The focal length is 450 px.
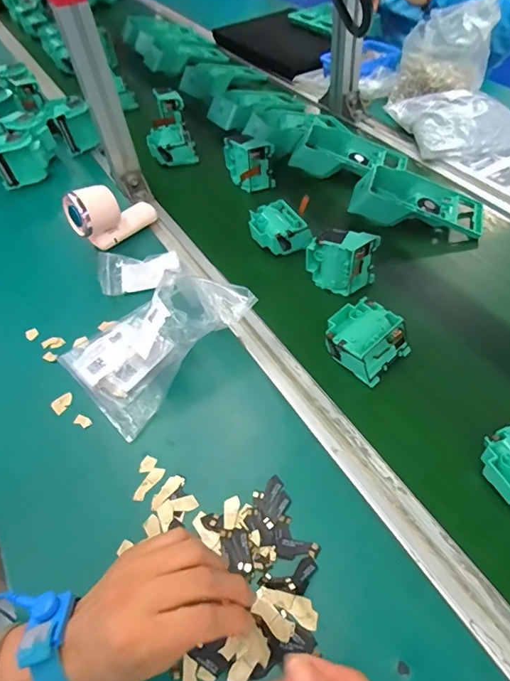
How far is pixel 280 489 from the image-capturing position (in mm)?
407

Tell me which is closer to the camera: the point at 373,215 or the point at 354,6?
the point at 373,215

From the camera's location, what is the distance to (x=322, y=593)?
349 millimetres

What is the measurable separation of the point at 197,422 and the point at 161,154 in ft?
1.80

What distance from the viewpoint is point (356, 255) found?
0.53 m

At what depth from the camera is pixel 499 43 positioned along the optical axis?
3.511 feet

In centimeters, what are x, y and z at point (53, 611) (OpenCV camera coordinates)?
(-12.5, 16.9, 27.2)

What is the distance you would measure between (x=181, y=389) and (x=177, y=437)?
5.9cm

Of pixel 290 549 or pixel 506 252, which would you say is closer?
pixel 290 549

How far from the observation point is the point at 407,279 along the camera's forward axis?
59.2 centimetres

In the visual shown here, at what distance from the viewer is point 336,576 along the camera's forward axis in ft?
1.17

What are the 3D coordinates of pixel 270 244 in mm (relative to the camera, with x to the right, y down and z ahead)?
(22, -130, 623)

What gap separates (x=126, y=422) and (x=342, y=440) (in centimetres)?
22.6

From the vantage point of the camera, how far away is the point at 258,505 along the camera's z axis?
1.310 feet

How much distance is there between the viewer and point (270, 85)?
104.3 cm

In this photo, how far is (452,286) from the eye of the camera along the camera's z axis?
0.58 metres

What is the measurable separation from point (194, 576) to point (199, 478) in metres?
0.17

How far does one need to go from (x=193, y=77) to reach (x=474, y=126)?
22.46 inches

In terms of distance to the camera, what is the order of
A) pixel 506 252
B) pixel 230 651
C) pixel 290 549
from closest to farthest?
pixel 230 651, pixel 290 549, pixel 506 252

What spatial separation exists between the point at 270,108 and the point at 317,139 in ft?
0.50

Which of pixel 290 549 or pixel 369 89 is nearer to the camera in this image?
pixel 290 549

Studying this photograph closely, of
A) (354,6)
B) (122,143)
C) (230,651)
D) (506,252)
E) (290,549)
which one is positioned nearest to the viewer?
(230,651)

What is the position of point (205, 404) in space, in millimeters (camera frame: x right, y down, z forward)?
(-53, 70, 480)
